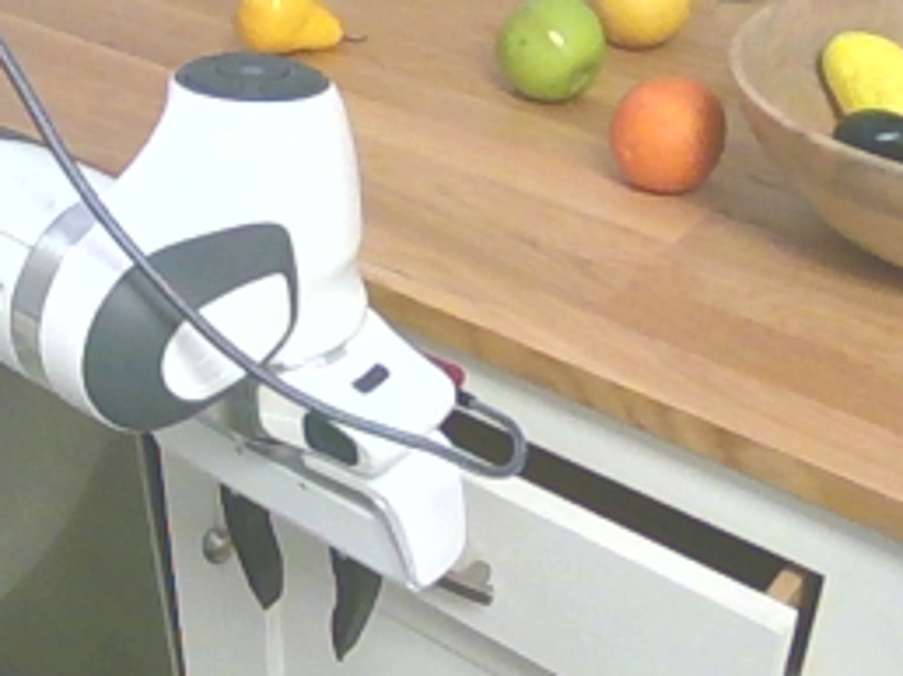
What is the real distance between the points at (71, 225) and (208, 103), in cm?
7.6
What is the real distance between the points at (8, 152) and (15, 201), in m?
0.04
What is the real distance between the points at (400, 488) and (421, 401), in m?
0.04
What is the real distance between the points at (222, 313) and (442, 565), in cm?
19.6
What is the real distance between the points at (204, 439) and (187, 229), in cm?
22.1
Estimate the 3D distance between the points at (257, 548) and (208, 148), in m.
0.29
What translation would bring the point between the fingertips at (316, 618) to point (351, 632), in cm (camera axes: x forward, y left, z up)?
-3.4, -2.0, 0.1
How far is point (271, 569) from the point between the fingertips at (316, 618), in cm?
4.0
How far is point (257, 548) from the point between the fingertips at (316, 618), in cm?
5.5
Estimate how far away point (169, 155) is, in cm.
55.3
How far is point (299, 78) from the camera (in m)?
0.57
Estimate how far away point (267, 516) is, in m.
0.75
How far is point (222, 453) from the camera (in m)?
0.72
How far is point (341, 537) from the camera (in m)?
0.68
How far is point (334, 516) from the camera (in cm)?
67.4
